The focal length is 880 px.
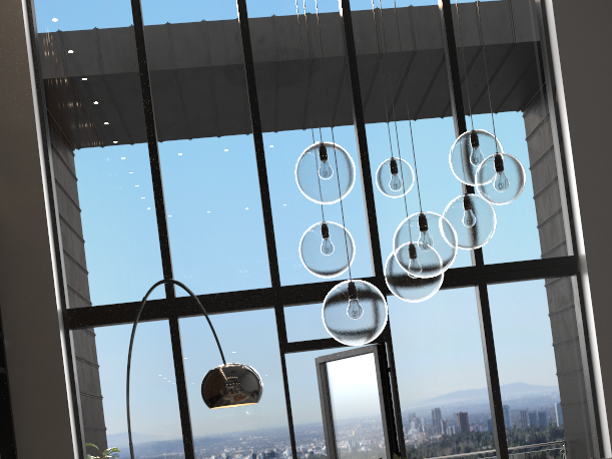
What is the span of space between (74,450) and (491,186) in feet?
15.2

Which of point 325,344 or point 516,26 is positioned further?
point 516,26

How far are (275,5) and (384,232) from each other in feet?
6.89

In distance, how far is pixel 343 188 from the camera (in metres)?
3.52

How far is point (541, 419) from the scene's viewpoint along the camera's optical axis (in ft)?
23.6

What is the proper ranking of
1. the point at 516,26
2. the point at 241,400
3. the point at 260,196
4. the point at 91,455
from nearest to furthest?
the point at 241,400 < the point at 91,455 < the point at 260,196 < the point at 516,26

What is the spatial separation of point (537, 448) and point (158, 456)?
124 inches

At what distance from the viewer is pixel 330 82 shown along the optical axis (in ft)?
25.5

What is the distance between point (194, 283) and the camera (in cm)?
731

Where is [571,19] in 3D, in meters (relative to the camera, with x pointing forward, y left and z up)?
(7.72, -2.23, 1.73)

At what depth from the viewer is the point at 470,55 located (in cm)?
789

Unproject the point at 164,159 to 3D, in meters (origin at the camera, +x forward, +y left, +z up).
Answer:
(7.54, 1.15, 0.55)

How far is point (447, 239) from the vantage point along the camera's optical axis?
317 cm

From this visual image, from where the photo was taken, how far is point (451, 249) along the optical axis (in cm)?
318

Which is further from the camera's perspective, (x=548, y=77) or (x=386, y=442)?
(x=548, y=77)

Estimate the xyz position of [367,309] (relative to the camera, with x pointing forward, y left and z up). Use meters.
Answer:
(3.09, -0.21, -0.28)

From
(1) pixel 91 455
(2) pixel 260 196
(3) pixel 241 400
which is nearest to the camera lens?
(3) pixel 241 400

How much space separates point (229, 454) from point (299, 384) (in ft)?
56.9

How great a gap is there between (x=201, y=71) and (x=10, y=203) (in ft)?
6.25

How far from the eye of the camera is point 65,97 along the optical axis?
761 centimetres

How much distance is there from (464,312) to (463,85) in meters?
1.95

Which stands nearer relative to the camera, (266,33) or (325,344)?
(325,344)

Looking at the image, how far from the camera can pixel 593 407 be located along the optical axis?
7139 millimetres
